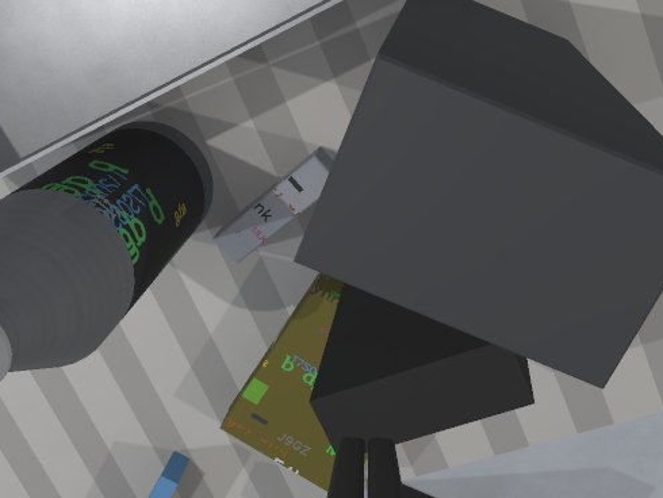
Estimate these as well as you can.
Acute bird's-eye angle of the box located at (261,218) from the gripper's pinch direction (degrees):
41 degrees
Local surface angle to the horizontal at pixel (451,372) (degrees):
0 degrees
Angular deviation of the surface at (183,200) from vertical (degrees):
0 degrees
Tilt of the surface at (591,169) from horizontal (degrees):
0 degrees
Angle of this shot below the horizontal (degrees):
66 degrees
